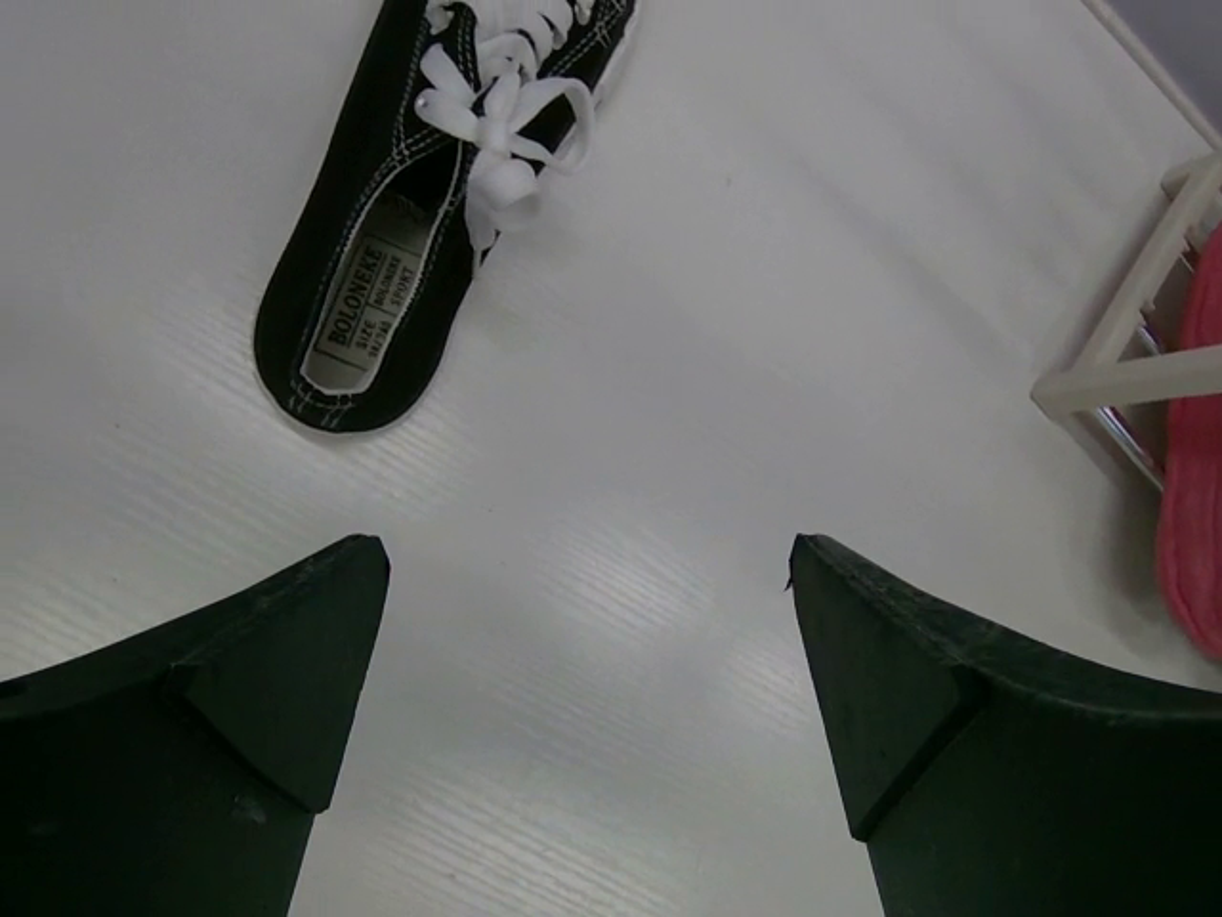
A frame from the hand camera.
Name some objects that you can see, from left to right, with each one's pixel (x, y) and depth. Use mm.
1. black canvas shoe: [451, 115]; 219 mm
2. white rack: [1125, 362]; 362 mm

